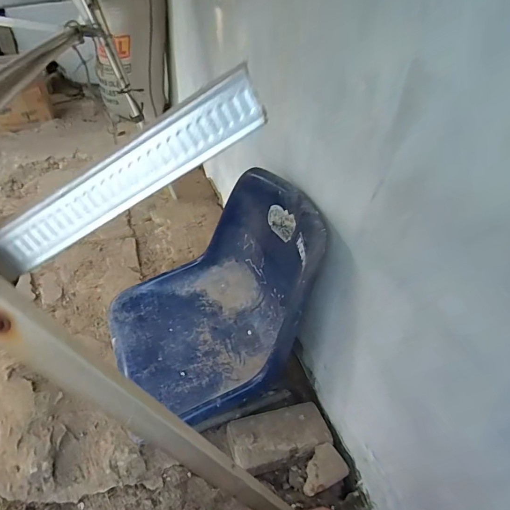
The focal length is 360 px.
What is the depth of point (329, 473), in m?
0.713
